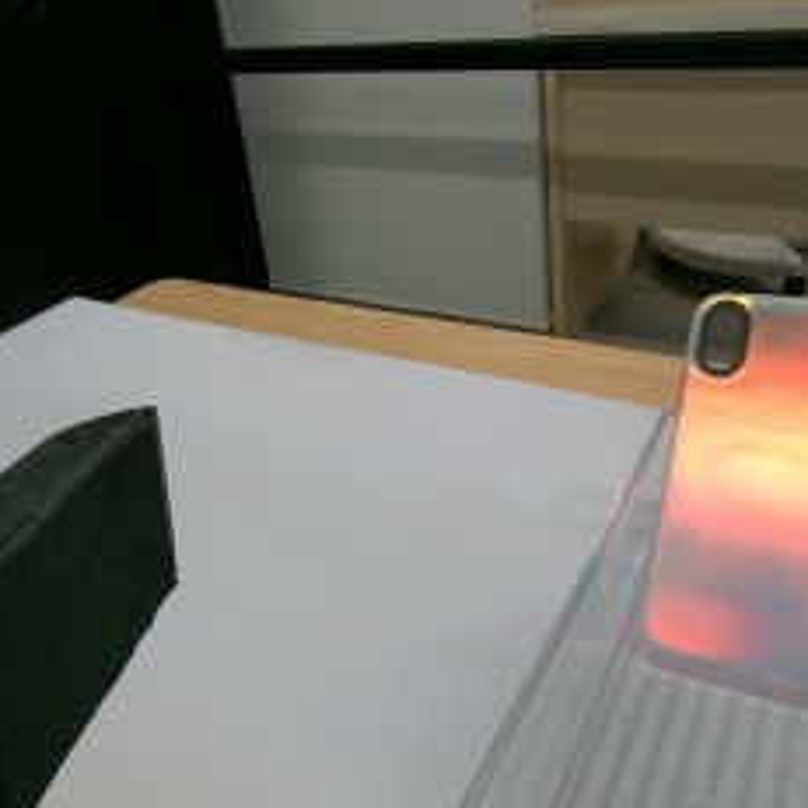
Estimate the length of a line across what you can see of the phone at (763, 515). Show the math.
Real span ≈ 14.8 cm
Endpoints: (736, 683), (800, 300)
Span in the image = sqrt((800 - 736)^2 + (683 - 300)^2) = 388 px
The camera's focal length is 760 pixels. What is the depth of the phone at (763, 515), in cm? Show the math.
Distance from the camera = focal length * real span / span in the image = 760 * 14.8 / 388 = 29.0 cm
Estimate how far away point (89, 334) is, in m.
0.61
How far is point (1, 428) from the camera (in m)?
0.50
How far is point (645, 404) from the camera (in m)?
0.49
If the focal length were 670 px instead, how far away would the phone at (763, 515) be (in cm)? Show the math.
Distance from the camera = focal length * real span / span in the image = 670 * 14.8 / 388 = 25.6 cm
